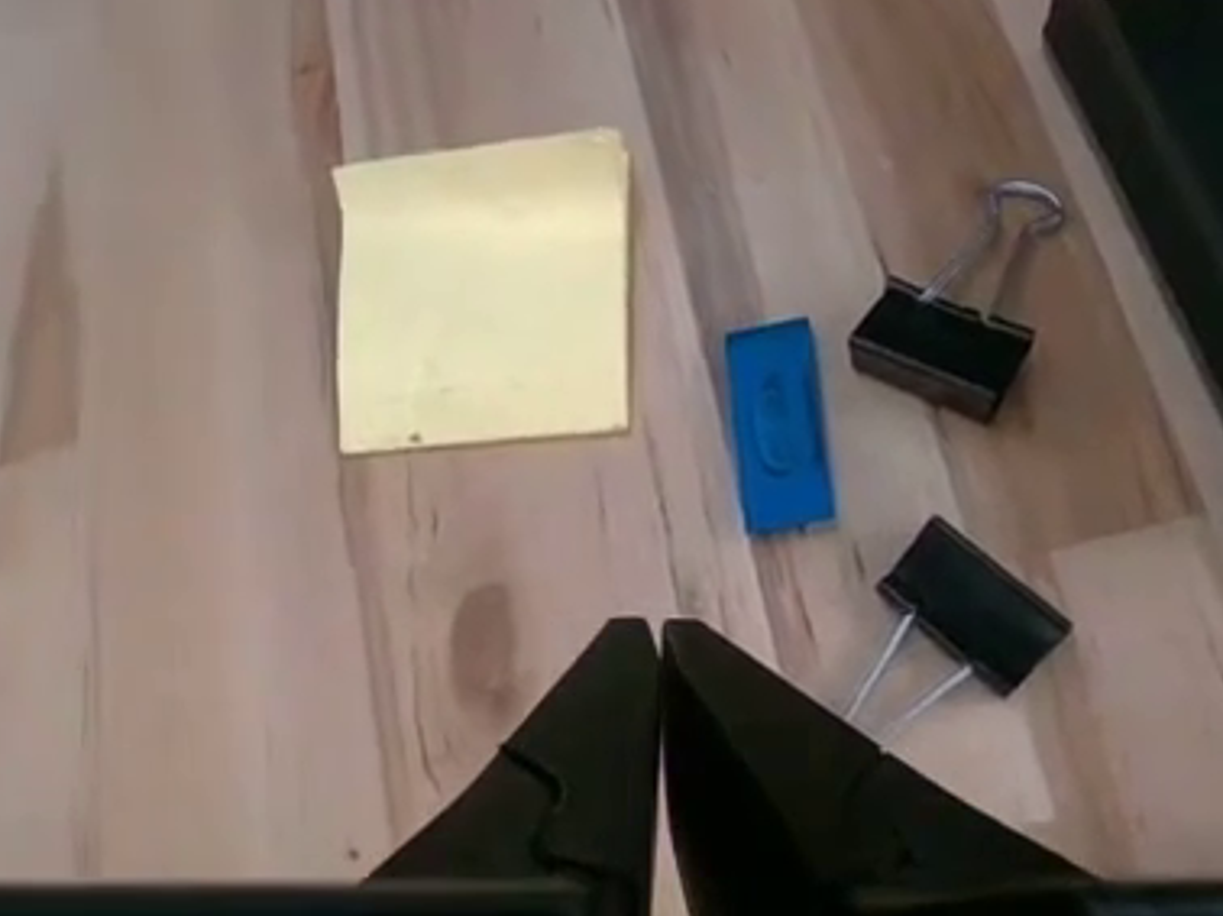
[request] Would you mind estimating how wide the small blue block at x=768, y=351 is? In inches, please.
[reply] 0.8 in wide.
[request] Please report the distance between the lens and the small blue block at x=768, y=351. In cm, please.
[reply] Approximately 23.5 cm.
